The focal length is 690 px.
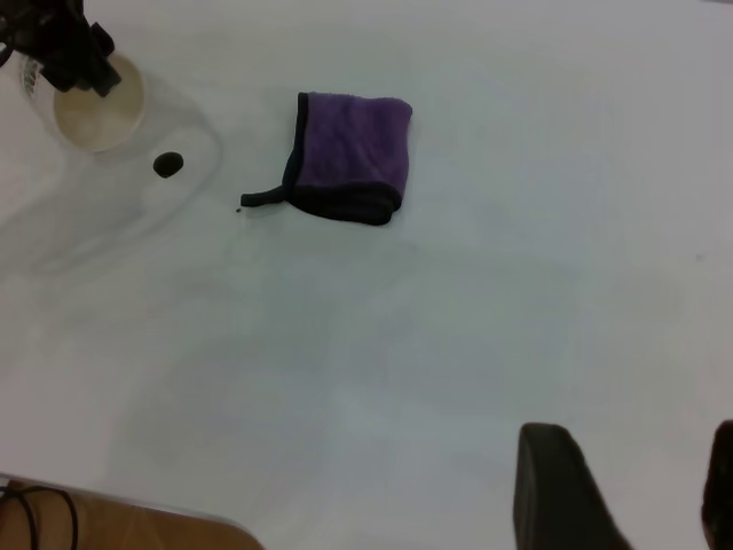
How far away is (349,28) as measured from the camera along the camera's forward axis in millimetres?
687

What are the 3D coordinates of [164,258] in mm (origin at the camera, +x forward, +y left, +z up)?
(560, 157, 18)

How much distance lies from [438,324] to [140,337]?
22.3 centimetres

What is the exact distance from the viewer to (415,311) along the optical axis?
0.526 m

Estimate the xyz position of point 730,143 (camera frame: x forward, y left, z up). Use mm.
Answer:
(595, -313, 116)

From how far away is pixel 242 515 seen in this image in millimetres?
456

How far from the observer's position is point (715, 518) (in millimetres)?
124

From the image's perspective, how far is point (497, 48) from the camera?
0.664 m

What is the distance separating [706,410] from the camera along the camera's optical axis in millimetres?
479

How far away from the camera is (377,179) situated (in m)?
0.566

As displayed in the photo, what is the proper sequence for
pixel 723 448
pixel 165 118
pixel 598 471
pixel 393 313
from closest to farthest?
pixel 723 448
pixel 598 471
pixel 393 313
pixel 165 118

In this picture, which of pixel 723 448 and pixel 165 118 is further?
pixel 165 118

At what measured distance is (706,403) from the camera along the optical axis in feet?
1.579

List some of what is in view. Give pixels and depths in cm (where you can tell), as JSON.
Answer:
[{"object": "rag", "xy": [349, 155], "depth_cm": 58.1}, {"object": "cable", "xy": [75, 523]}]

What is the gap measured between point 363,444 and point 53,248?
0.987ft

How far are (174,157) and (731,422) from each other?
481 mm

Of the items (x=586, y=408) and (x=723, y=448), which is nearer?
(x=723, y=448)

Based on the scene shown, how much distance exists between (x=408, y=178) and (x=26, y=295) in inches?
12.56
